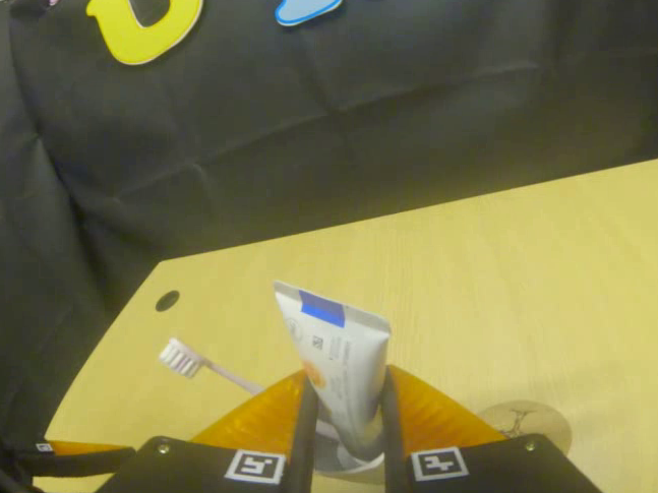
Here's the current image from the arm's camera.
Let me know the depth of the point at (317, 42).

I'd estimate 15.7in.

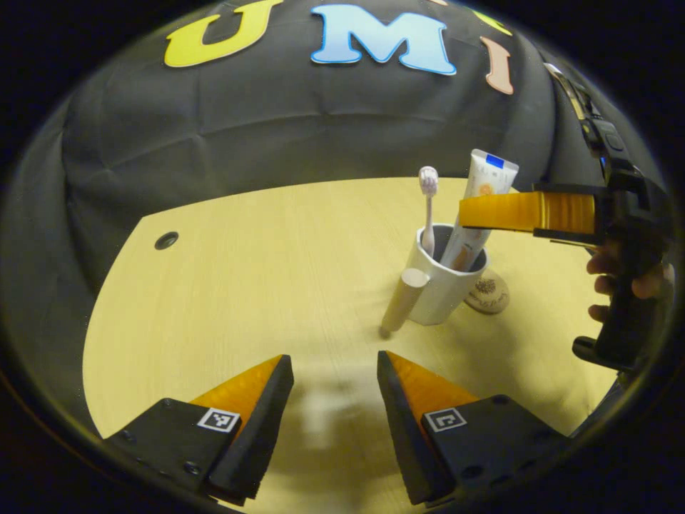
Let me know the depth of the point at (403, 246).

I'd estimate 15.2in.

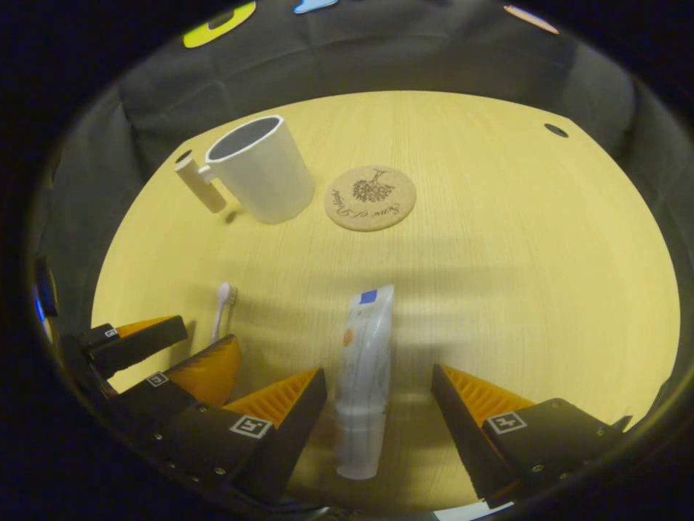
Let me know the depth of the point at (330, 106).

I'd estimate 15.8in.

